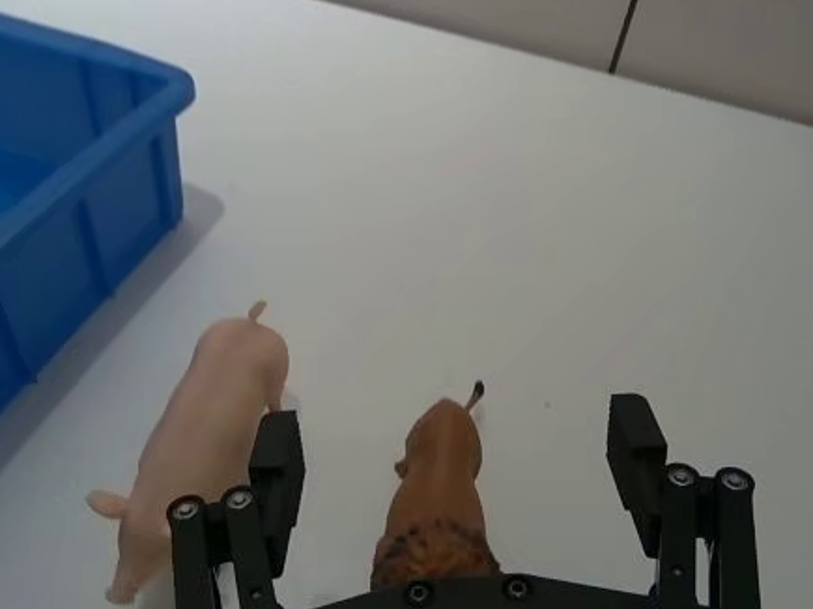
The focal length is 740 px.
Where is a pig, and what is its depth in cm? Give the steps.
Position in the image: (199, 449)
Edge pixels: (118, 559), (277, 333)
Apparent span = sqrt((277 - 118)^2 + (559 - 333)^2) = 276 px
Physical span: about 8.0 cm
Distance from the camera = focal length * physical span / apparent span = 740 * 8.0 / 276 = 21.4 cm
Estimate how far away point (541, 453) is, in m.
0.276
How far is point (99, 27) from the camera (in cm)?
46.5
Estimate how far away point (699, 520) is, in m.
0.144
